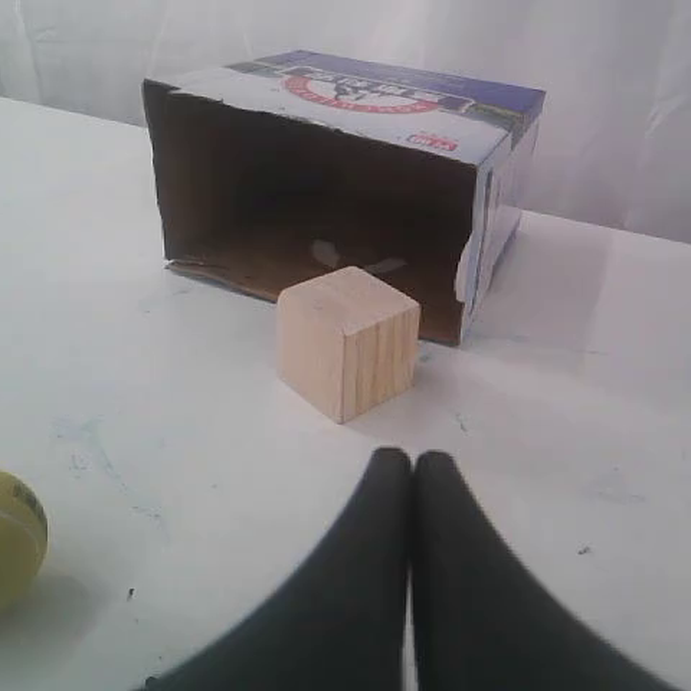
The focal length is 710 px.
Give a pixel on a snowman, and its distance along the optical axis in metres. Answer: No snowman in view
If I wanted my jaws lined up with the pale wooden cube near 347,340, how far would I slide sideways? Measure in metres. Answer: left 0.032
